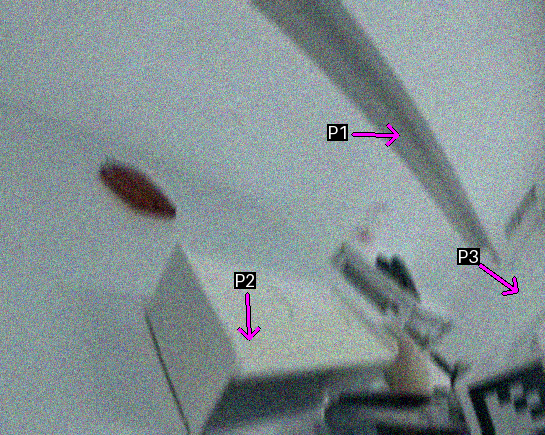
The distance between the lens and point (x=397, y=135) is 1.41 m.
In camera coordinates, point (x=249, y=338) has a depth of 0.20 m.
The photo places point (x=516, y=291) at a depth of 2.55 m.
